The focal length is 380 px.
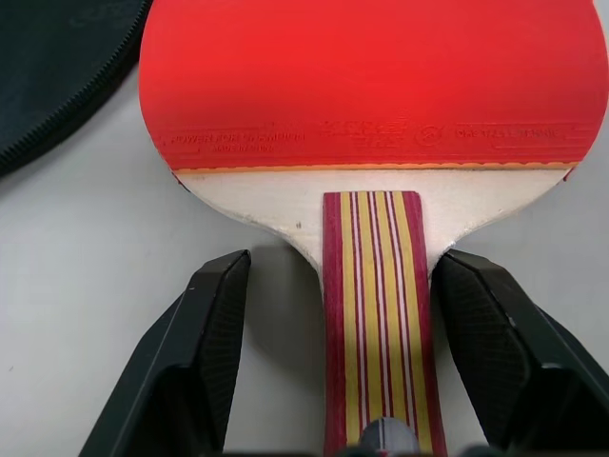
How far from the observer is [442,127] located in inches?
3.91

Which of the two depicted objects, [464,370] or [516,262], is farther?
[516,262]

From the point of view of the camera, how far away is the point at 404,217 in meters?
0.091

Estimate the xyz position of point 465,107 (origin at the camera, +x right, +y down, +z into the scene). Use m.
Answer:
(0.045, -0.033, 0.100)

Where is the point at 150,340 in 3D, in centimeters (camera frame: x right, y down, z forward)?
(-2.6, 2.0, 6.5)

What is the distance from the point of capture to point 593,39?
0.101m

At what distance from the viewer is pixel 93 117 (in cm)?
12.9

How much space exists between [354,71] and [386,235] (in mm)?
48

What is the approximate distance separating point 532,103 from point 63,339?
0.145m

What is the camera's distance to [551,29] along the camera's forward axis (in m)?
0.104

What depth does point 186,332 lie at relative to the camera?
0.065 metres

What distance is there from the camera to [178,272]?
11.0cm

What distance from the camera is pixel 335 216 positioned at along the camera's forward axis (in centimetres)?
9.2

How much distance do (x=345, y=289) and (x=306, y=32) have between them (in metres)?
0.073

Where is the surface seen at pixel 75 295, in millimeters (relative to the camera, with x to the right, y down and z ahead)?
(-65, 20, 109)

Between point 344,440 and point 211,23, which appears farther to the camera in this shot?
point 211,23

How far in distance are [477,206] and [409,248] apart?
0.024 meters

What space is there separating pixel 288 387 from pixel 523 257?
78 mm

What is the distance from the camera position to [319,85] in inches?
4.06

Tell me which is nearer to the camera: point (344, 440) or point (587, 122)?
point (344, 440)

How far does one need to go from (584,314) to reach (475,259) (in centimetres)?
4.5
